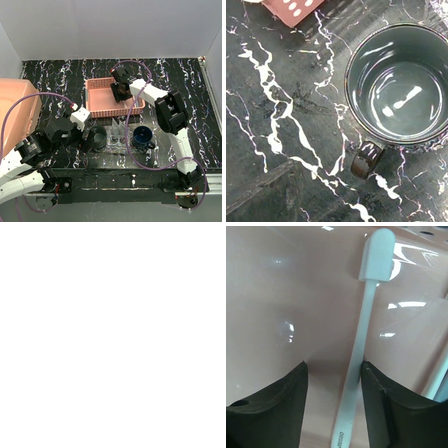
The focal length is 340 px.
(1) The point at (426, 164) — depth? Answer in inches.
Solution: approximately 12.7 inches
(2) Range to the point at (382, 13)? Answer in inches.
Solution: approximately 13.9 inches
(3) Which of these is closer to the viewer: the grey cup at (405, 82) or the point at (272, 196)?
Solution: the point at (272, 196)
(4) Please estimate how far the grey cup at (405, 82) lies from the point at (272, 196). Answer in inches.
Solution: approximately 9.1 inches
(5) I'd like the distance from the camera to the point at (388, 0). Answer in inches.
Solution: approximately 13.9 inches
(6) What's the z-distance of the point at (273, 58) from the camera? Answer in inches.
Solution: approximately 14.4 inches
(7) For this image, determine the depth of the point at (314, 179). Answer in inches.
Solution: approximately 13.5 inches
